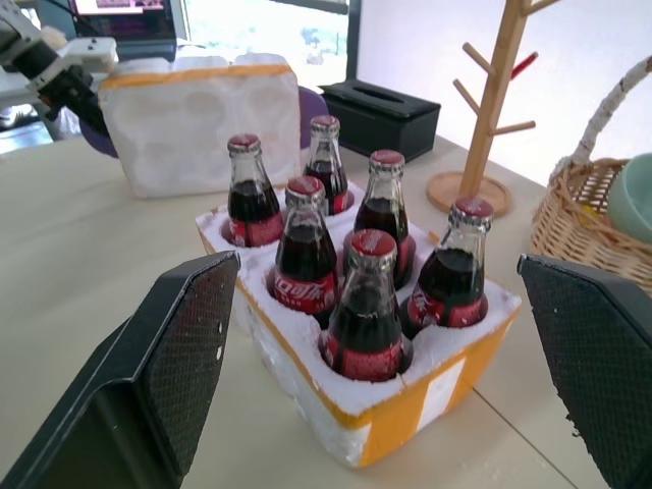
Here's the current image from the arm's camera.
depth at the surface at (164, 462) ... 7 centimetres.
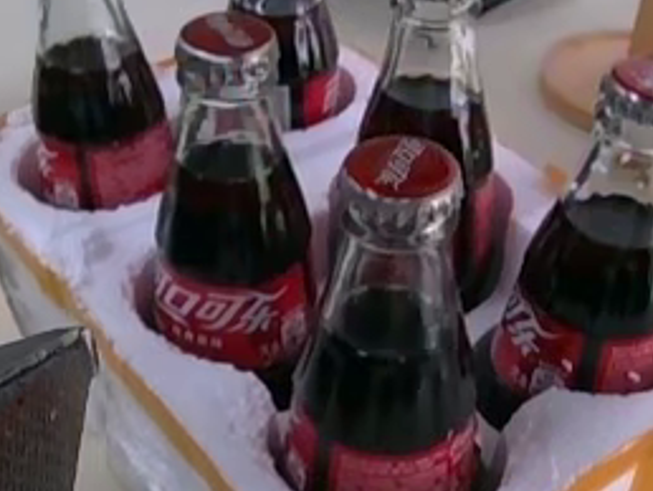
depth at the surface at (201, 115) ... 27 centimetres.
